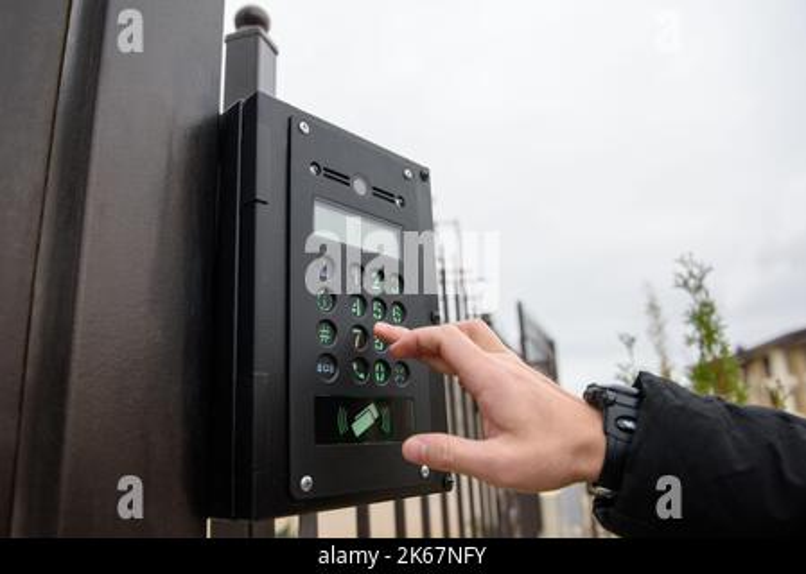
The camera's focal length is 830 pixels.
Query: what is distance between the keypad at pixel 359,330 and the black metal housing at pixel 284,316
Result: 6.6 centimeters or so.
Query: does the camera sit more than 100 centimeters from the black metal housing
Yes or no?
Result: No.
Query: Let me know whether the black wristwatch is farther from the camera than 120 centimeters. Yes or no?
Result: No.
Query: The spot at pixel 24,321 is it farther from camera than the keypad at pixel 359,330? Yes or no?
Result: No.
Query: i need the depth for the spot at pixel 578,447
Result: I'd estimate 50.9 centimeters.
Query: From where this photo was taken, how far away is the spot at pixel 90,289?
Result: The depth is 45.3 centimeters.
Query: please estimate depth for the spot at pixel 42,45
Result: 48.4 centimeters.
